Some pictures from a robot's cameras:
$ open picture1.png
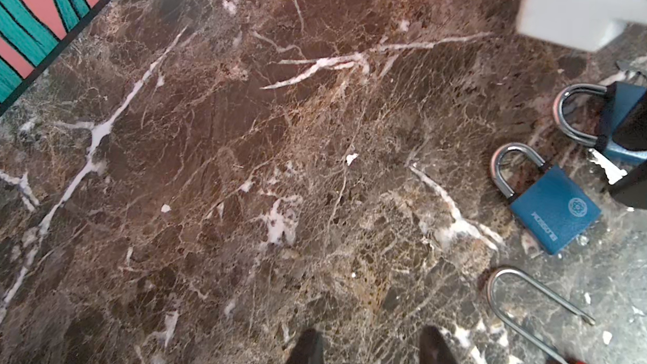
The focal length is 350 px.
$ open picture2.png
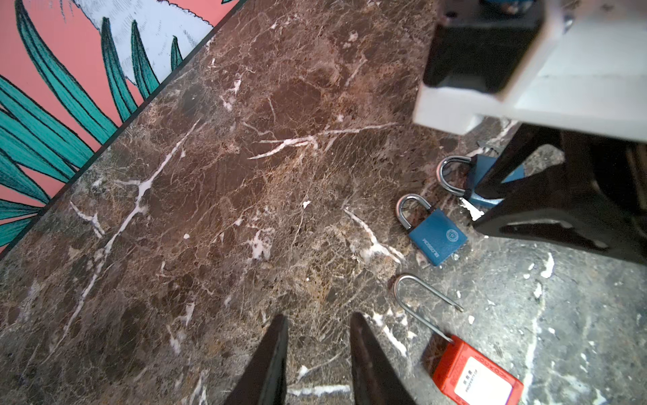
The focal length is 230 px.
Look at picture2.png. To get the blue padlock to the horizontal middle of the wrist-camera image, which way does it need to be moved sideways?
left
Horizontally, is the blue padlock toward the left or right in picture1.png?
right
